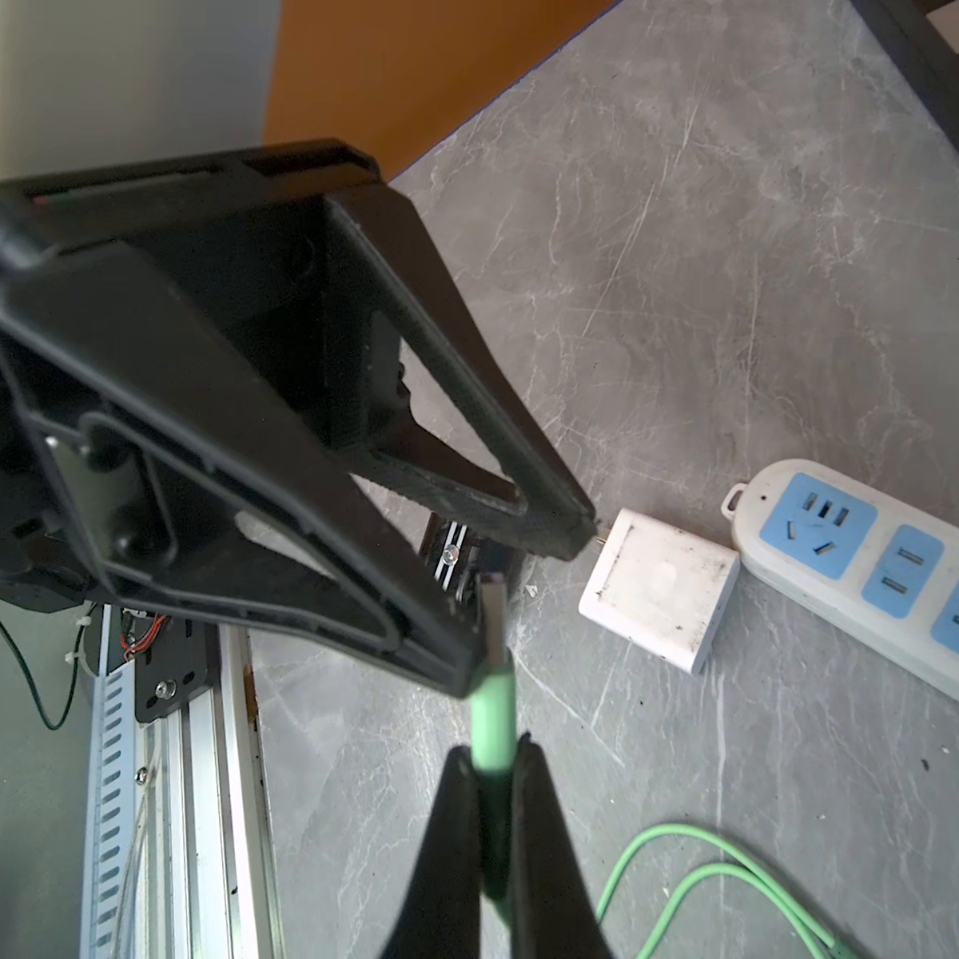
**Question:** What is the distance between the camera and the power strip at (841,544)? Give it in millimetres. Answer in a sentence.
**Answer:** From the viewpoint of this photo, the power strip at (841,544) is 221 millimetres away.

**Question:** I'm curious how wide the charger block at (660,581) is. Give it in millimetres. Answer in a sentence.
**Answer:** Measured across, the charger block at (660,581) comes to 57 millimetres.

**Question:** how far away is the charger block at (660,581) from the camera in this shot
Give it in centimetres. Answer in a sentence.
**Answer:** From the lens, the charger block at (660,581) is about 24.3 centimetres away.

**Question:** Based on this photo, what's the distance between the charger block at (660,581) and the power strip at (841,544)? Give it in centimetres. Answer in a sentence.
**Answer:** A straight line from the charger block at (660,581) to the power strip at (841,544) would be 7.4 centimetres long.

